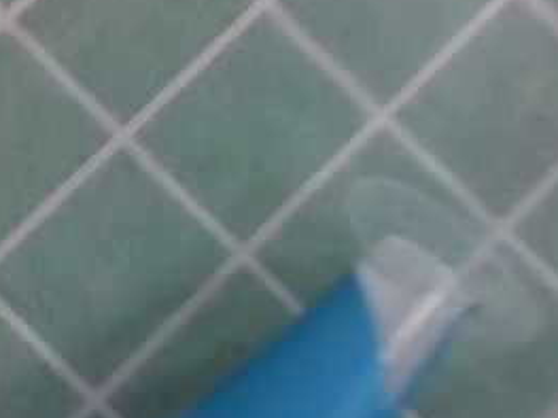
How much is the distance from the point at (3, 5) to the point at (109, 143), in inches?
1.9 inches.
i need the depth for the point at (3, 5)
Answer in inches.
13.6 inches.
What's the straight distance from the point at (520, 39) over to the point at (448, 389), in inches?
4.0 inches.
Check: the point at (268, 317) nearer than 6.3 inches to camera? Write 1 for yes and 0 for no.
0
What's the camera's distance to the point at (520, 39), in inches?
14.2 inches.
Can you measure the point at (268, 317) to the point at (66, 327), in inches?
2.0 inches.
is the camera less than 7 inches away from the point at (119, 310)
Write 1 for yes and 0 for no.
0
